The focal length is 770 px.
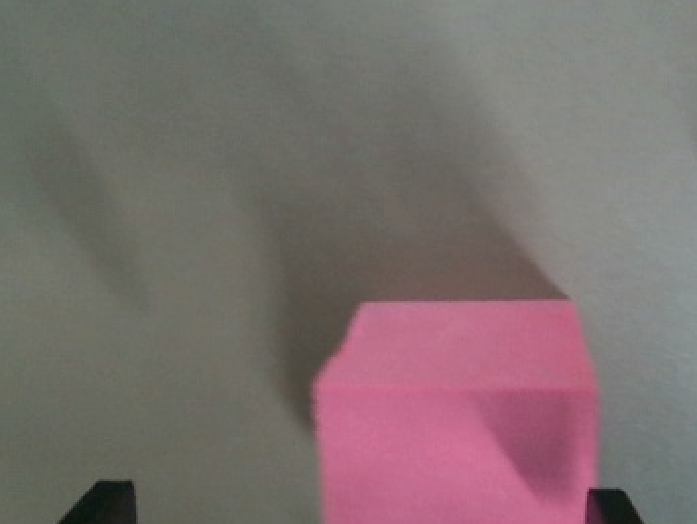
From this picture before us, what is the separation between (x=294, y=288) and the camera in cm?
22.2

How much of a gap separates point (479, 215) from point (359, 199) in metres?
0.03

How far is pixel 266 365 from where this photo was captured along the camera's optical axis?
0.23m

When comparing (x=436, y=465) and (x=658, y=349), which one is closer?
(x=436, y=465)

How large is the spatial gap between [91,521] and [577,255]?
0.444ft

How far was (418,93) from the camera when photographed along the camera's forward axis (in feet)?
0.66

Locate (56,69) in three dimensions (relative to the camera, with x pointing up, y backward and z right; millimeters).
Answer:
(54, -219, -82)

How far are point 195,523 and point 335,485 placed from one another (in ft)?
0.32

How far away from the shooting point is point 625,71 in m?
0.19

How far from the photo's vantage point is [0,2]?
0.22 meters

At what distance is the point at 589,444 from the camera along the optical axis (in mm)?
158

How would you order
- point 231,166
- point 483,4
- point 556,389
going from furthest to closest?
point 231,166, point 483,4, point 556,389

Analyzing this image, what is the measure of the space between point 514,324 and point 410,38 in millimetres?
79

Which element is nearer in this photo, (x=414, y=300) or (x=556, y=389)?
(x=556, y=389)

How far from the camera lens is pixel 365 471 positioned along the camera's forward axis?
0.17m

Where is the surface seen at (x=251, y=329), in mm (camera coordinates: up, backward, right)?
(-20, -228, -28)

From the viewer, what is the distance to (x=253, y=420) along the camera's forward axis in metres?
0.23

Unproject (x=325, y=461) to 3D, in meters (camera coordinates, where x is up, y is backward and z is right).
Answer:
(-0.044, -0.169, -0.005)

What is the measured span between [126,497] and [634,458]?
0.14m

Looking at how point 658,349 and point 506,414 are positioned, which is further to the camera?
point 658,349

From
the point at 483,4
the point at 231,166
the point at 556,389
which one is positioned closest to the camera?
the point at 556,389

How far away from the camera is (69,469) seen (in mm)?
251
